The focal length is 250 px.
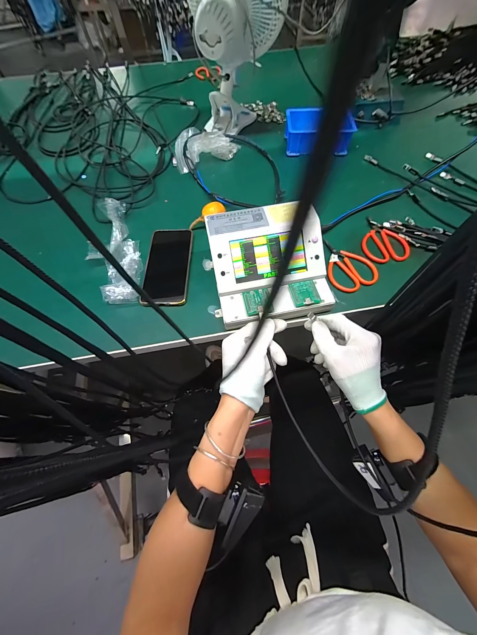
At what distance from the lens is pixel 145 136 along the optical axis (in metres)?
0.62

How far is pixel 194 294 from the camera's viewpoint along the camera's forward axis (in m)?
0.43

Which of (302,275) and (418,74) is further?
(418,74)

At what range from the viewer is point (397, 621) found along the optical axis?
0.679 ft

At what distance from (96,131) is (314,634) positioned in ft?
3.10

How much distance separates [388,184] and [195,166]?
417 mm

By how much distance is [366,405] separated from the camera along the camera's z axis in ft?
1.05

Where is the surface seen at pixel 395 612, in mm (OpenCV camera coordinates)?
(137, 258, 215)

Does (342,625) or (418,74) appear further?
(418,74)

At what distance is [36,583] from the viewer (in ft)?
3.16

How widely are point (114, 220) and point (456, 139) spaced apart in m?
0.79

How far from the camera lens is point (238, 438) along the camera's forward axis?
0.962 feet

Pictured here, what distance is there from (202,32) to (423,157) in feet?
1.71

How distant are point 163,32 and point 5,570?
2385 mm

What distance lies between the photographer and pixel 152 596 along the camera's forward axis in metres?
0.23

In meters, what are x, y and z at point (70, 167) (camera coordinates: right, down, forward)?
(-0.386, -0.343, 0.564)

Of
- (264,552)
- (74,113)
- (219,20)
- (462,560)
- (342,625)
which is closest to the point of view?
(342,625)

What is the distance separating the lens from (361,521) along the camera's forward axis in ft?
1.42

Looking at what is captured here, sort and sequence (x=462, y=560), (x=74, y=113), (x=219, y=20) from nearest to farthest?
(x=462, y=560) < (x=219, y=20) < (x=74, y=113)

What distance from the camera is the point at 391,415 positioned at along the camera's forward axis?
31.3cm

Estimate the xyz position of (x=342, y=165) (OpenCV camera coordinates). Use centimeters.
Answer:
(23.7, -34.9, 56.3)

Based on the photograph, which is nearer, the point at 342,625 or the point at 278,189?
the point at 342,625

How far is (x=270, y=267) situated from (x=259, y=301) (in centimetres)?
5.5
